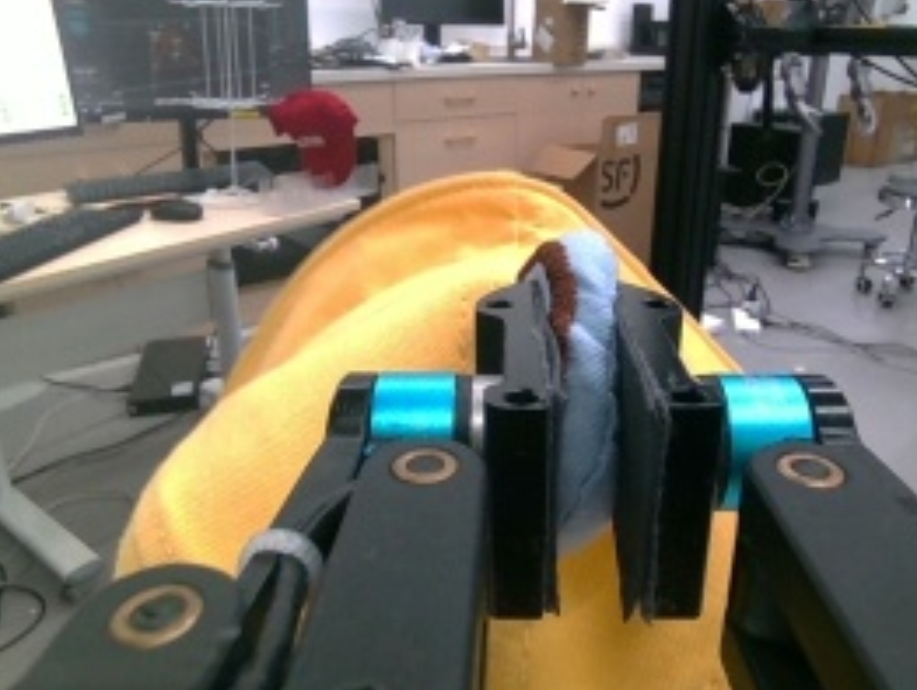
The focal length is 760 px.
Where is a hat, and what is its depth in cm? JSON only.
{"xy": [309, 113], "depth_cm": 156.7}
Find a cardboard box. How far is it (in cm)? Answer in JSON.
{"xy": [603, 169], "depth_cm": 299.4}
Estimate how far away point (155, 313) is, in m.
1.857
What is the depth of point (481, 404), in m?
0.086
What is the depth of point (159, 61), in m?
1.628
